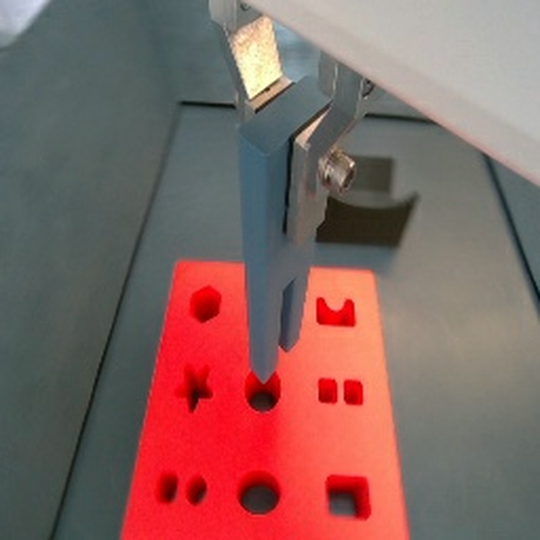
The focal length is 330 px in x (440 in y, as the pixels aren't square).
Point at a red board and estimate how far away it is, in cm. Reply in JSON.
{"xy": [325, 446], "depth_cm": 29.5}
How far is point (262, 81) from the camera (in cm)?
13.0
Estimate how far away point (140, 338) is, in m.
0.398
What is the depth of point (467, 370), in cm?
38.1
